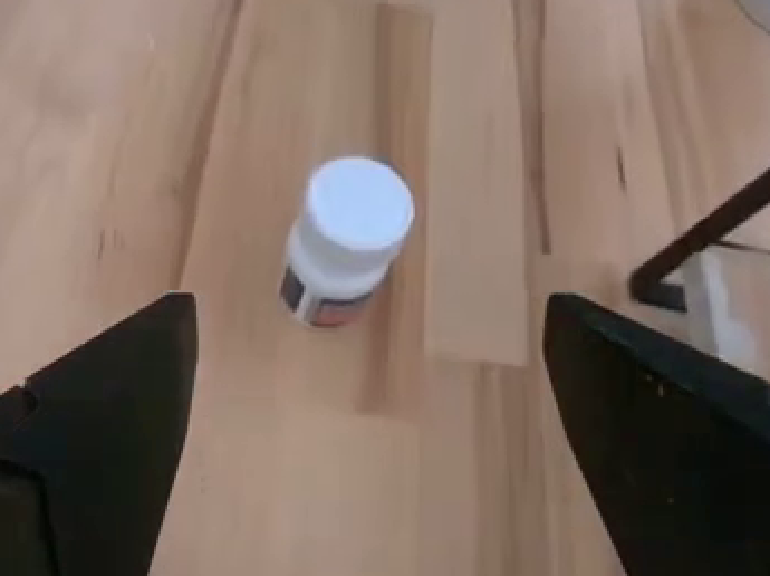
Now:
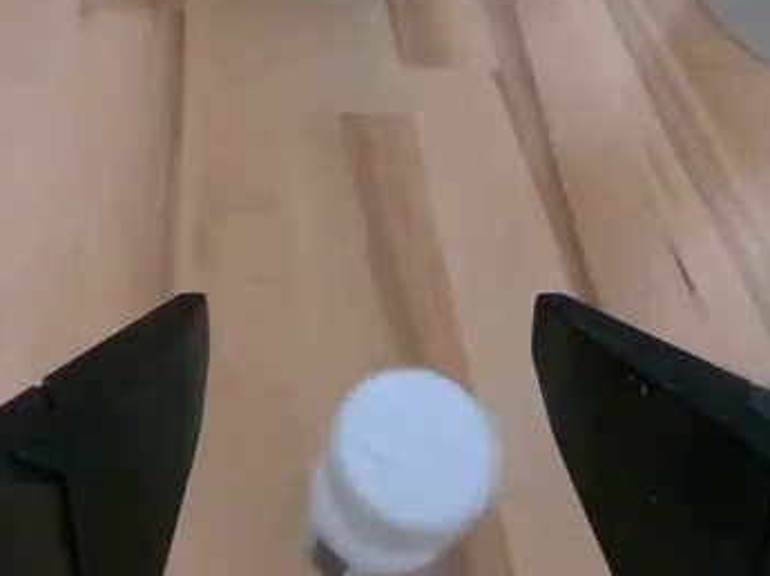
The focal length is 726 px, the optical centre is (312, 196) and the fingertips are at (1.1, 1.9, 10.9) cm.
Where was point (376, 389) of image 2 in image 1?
[342, 163]
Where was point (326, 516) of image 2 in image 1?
[295, 251]
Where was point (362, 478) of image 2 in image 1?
[321, 214]
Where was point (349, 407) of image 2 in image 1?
[319, 173]
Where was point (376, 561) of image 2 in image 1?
[325, 283]
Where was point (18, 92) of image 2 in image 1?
out of view
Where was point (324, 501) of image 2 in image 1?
[295, 240]
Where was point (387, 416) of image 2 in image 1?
[346, 179]
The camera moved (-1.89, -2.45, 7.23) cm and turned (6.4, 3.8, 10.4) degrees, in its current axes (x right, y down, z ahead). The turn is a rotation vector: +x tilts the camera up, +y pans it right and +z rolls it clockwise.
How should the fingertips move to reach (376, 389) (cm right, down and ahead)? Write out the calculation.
In image 1: (342, 163)
Lens distortion: small
With the camera's turn undone = (342, 163) rotated by (-6.4, -3.8, -10.4) degrees = (295, 243)
Disparity in y = 243 - 389 = -146 px
Pixels from centre = 243 - 196 = 47 px
Depth = (focal length * move down - pixels from centre * move ahead) / disparity = (726 * (-2.45) - 47 * 7.23) / (-146) = (-1778.7 - 339.81) / (-146) = -2118.51 / (-146) = 14.5 cm
Right of the camera = (x - centre x) * depth / focal length = (376 - 312) * 14.5 / 726 = 1.3 cm
Down from the camera = (y - centre y) * depth / focal length = (389 - 196) * 14.5 / 726 = 3.9 cm
From the fingertips = (right, down, depth) - fingertips = (1.3, 3.9, 14.5) - (1.1, 1.9, 10.9) = (0.2, 2.0, 3.6) cm
Between the fingers? no
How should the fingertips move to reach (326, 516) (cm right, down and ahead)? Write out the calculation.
In image 1: (295, 251)
Lens distortion: small
With the camera's turn undone = (295, 251) rotated by (-6.4, -3.8, -10.4) degrees = (264, 340)
Disparity in y = 340 - 516 = -176 px
Pixels from centre = 340 - 196 = 144 px
Depth = (focal length * move down - pixels from centre * move ahead) / disparity = (726 * (-2.45) - 144 * 7.23) / (-176) = (-1778.7 - 1041.12) / (-176) = -2819.82 / (-176) = 16.0 cm
Right of the camera = (x - centre x) * depth / focal length = (326 - 312) * 16.0 / 726 = 0.3 cm
Down from the camera = (y - centre y) * depth / focal length = (516 - 196) * 16.0 / 726 = 7.1 cm
From the fingertips = (right, down, depth) - fingertips = (0.3, 7.1, 16.0) - (1.1, 1.9, 10.9) = (-0.8, 5.2, 5.1) cm
Between the fingers? no
